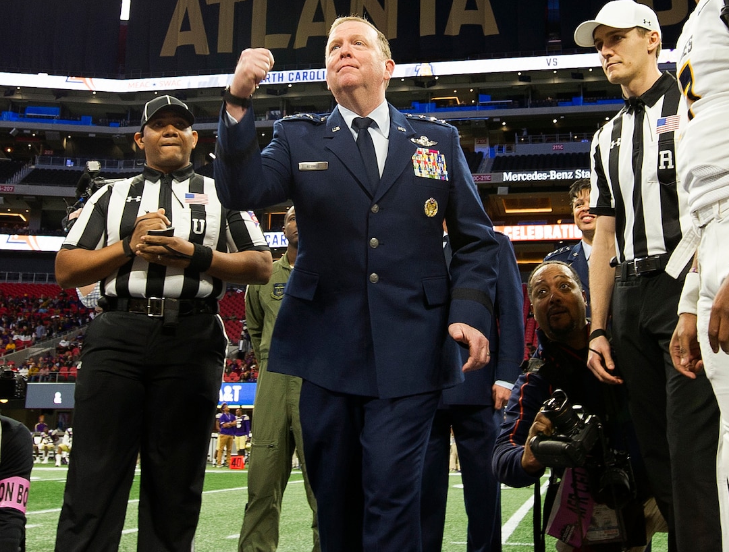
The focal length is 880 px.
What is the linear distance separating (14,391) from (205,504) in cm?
657

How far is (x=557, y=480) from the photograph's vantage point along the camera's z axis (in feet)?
10.7

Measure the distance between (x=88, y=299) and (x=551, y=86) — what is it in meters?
36.5

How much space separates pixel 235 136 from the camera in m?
2.55

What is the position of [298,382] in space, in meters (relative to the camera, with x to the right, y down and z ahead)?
(-0.35, 0.56, 4.57)

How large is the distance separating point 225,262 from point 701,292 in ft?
5.56

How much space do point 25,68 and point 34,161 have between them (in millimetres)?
6002

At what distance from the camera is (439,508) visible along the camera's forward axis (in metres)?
3.83

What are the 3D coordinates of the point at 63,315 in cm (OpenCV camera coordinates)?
(-1294, 170, 3648)

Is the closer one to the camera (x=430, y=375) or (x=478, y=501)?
(x=430, y=375)

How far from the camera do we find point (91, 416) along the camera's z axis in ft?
10.4

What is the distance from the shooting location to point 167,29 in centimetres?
3460

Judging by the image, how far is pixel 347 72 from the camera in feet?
9.45

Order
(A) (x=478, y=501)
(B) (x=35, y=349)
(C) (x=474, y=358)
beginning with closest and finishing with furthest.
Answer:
(C) (x=474, y=358), (A) (x=478, y=501), (B) (x=35, y=349)

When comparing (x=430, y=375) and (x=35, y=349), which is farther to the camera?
(x=35, y=349)

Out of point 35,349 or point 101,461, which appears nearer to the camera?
point 101,461

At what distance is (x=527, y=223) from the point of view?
127 ft

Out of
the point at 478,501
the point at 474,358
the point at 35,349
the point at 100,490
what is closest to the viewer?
the point at 474,358

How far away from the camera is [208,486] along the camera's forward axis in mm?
12584

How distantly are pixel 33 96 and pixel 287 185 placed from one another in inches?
1545

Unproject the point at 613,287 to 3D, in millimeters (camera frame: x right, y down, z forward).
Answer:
(873, 46, 3215)

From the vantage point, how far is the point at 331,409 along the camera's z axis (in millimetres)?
2668

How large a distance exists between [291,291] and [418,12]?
105ft
